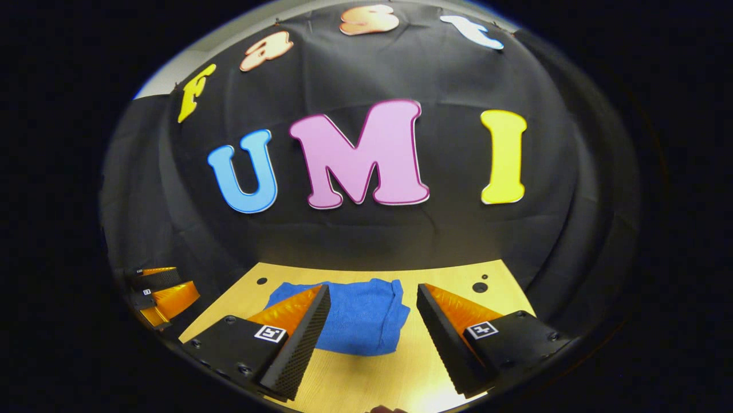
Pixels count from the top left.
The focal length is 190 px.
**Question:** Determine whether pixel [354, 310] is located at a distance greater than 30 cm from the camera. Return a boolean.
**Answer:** True

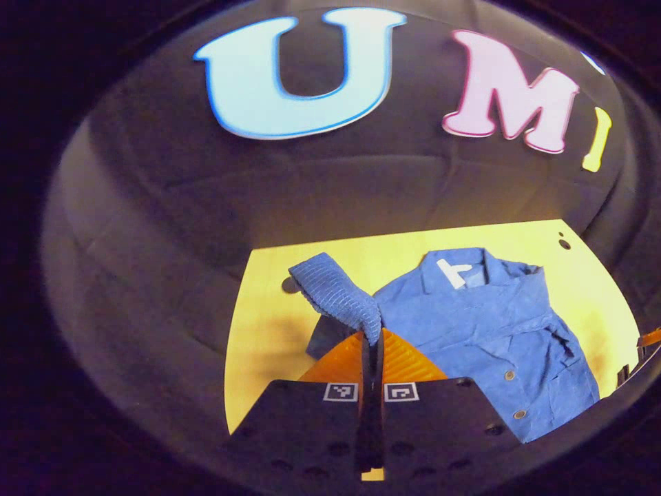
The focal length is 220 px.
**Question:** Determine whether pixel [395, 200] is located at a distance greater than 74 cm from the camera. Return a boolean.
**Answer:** False

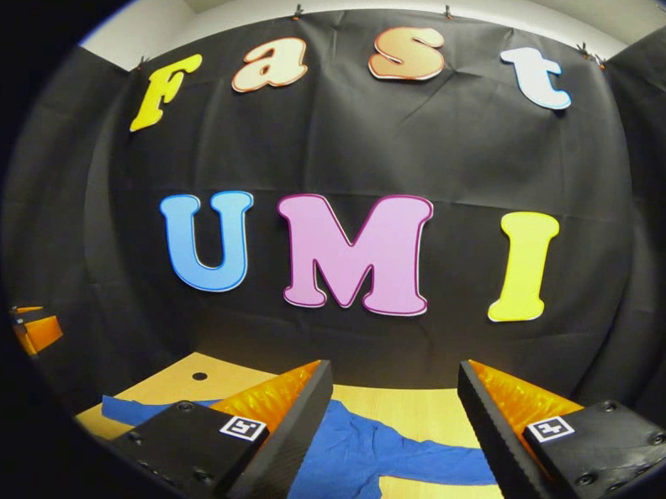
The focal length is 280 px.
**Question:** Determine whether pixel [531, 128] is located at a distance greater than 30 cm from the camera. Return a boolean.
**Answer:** True

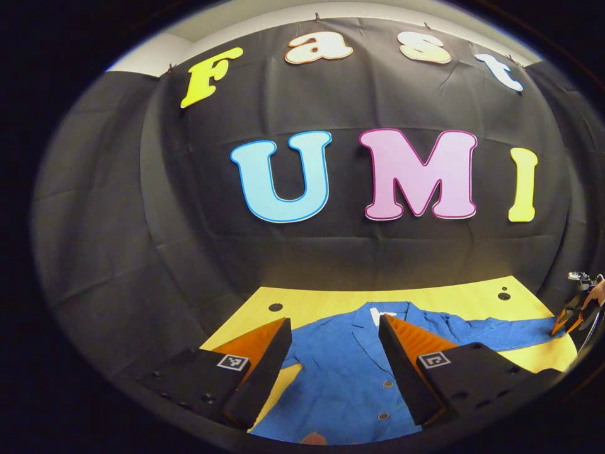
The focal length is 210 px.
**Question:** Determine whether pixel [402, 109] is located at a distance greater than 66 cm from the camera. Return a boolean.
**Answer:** False

